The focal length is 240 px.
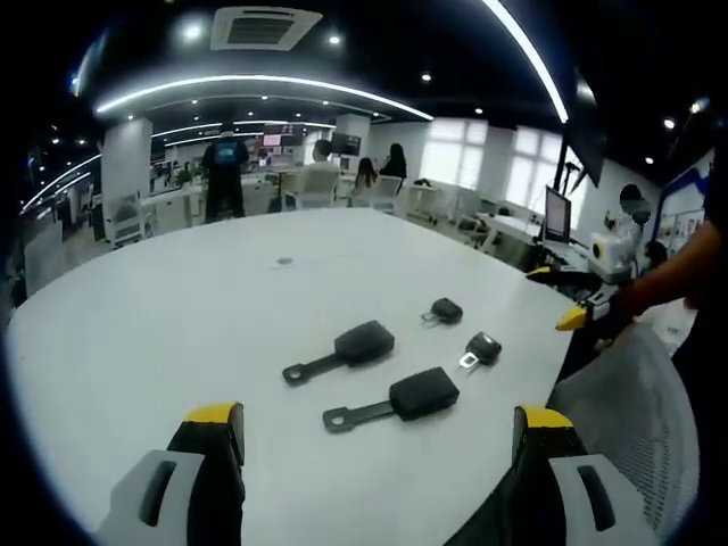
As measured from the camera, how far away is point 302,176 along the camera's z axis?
7.540ft

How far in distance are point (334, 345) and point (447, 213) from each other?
4.37 metres

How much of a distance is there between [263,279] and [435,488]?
481 mm

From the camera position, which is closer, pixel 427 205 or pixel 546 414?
pixel 546 414

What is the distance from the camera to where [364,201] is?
120.69 inches

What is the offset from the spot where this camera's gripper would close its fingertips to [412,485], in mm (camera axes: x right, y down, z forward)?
(33, 128, 59)

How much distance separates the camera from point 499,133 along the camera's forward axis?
3.62 meters

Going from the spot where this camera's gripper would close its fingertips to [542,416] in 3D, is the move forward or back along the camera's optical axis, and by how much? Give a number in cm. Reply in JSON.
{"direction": "back", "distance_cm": 3.8}

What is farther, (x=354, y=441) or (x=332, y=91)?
(x=332, y=91)

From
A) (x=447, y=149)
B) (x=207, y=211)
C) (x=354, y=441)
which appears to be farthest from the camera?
(x=447, y=149)

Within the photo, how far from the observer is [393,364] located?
322mm

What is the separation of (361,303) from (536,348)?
35.8 cm

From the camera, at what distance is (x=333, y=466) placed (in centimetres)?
18.5

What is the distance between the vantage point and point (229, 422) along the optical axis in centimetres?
7.3

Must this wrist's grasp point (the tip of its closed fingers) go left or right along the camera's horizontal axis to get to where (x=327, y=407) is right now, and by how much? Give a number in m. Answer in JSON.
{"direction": "left", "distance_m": 0.057}

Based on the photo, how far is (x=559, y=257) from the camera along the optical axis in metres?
0.69

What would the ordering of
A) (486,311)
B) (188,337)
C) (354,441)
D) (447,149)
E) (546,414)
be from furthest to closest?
(447,149) > (486,311) > (188,337) > (354,441) > (546,414)

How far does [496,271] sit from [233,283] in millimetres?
756

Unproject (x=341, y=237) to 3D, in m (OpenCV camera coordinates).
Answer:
(-0.111, -0.184, 0.797)

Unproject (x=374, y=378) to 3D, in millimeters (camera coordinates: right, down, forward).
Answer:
(1, 112, 298)

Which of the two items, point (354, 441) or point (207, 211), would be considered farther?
point (207, 211)

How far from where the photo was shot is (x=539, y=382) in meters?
0.30

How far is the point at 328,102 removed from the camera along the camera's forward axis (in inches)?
168.14

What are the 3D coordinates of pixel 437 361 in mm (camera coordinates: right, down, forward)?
(93, 104, 339)

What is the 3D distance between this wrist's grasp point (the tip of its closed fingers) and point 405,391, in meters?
0.15

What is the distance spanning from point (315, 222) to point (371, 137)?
6363 mm

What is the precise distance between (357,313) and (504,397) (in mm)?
278
